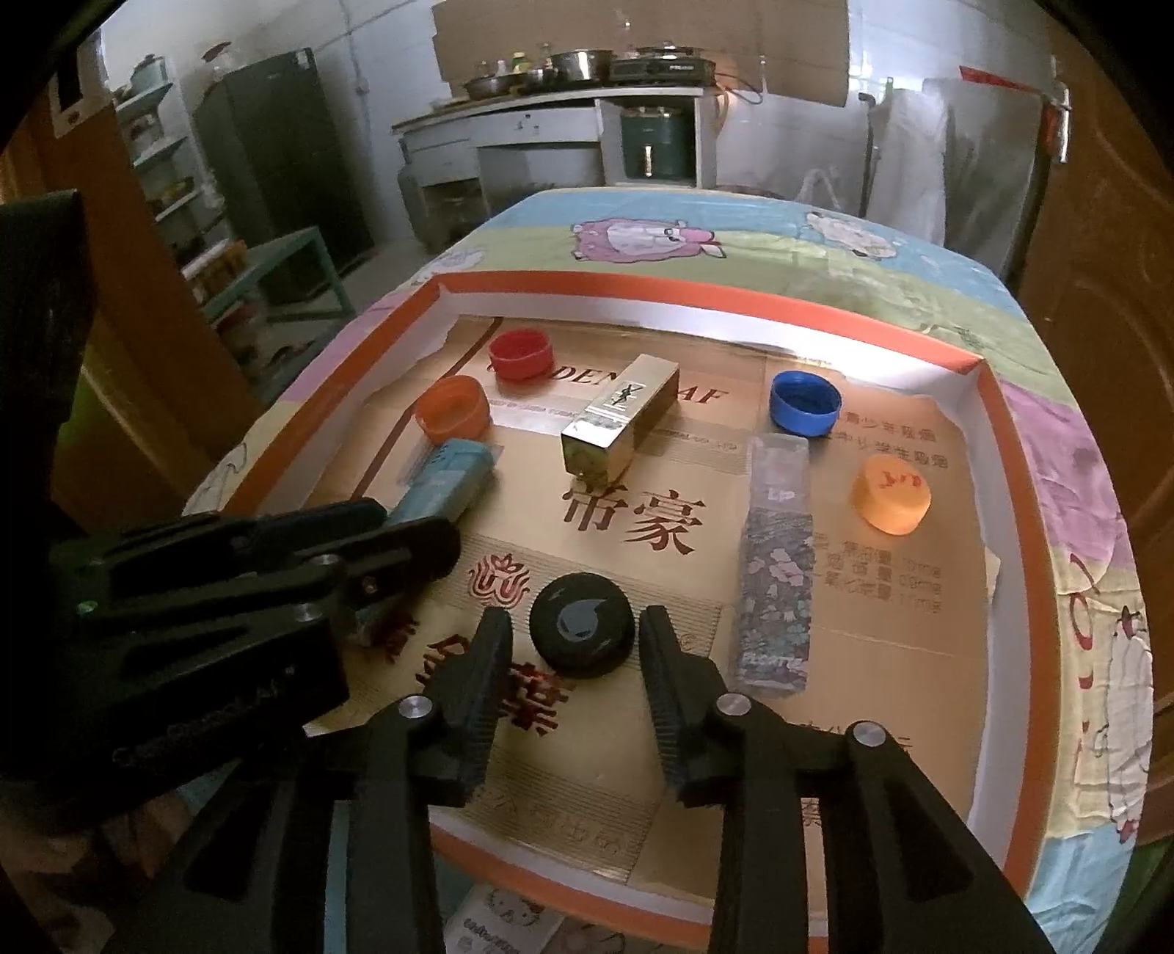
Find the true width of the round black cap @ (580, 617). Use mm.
I'd estimate 28 mm.
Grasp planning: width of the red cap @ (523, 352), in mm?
Just about 28 mm.
